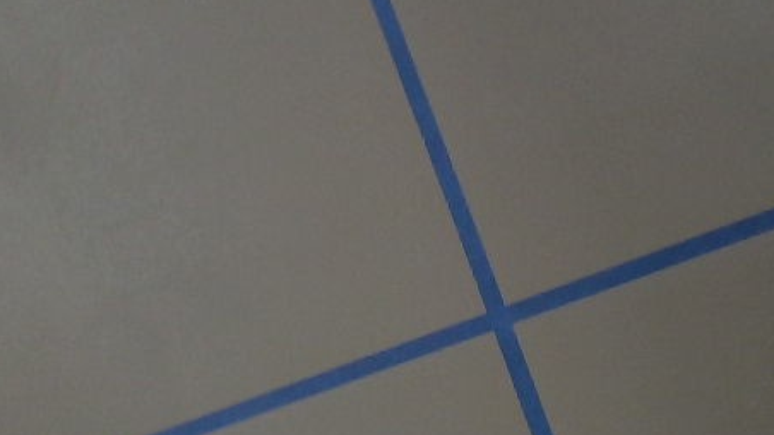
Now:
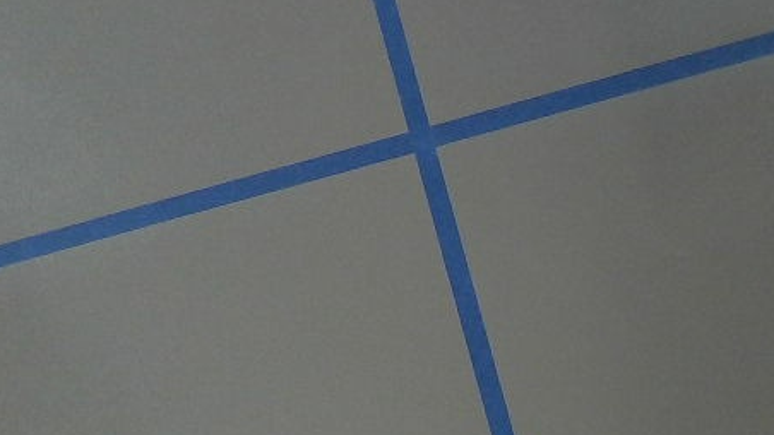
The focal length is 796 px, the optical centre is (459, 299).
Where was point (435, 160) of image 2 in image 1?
[513, 335]
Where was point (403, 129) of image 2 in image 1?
[481, 310]
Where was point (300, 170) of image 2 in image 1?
[392, 354]
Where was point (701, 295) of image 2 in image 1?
out of view
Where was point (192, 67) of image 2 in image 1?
[295, 271]
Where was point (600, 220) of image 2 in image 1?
[669, 380]
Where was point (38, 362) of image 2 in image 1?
out of view
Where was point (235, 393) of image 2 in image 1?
out of view
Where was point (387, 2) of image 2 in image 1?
[458, 199]
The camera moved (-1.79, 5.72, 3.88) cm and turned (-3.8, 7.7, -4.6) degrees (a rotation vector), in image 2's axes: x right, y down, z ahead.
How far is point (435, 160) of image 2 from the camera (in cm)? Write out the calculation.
Match in image 1: (513, 335)
Lens distortion: small
Corrected for the turn = (513, 335) rotated by (3.8, -7.7, 4.6) degrees = (405, 282)
Shift in y = 282 - 160 = 122 px
Pixels from centre = 282 - 299 = -17 px
Depth = (focal length * move down - pixels from centre * move ahead) / shift = (796 * 5.72 - (-17) * 3.88) / 122 = (4553.12 - (-65.96)) / 122 = 4619.08 / 122 = 37.9 cm
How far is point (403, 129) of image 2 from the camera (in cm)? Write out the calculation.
Match in image 1: (481, 310)
Lens distortion: small
Corrected for the turn = (481, 310) rotated by (3.8, -7.7, 4.6) degrees = (375, 254)
Shift in y = 254 - 129 = 125 px
Pixels from centre = 254 - 299 = -45 px
Depth = (focal length * move down - pixels from centre * move ahead) / shift = (796 * 5.72 - (-45) * 3.88) / 125 = (4553.12 - (-174.6)) / 125 = 4727.72 / 125 = 37.8 cm
